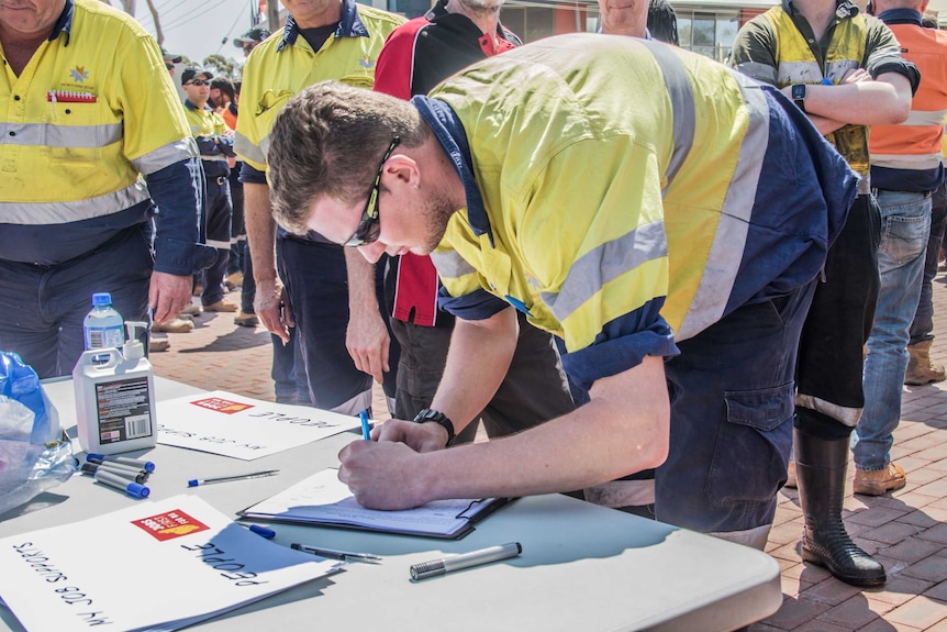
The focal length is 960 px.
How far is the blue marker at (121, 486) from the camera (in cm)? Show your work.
Edge pixels: (92, 474), (149, 495)
Actual span across the line of sight ≈ 11.1 cm
Span in pixels = sqrt((149 - 92)^2 + (495 - 474)^2) = 61 px
Depth = focal length * actual span / span in pixels = 960 * 11.1 / 61 = 174.7 cm
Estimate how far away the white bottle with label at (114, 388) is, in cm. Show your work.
Edge pixels: (128, 321), (140, 449)
Actual span across the line of sight ≈ 25.9 cm
Span in pixels = sqrt((140 - 128)^2 + (449 - 321)^2) = 129 px
Depth = focal length * actual span / span in pixels = 960 * 25.9 / 129 = 192.7 cm
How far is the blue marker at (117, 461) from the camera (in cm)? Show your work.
Edge pixels: (86, 455), (154, 468)
Actual span across the line of sight ≈ 13.3 cm
Span in pixels = sqrt((154 - 86)^2 + (468 - 455)^2) = 69 px
Depth = focal length * actual span / span in pixels = 960 * 13.3 / 69 = 185.0 cm
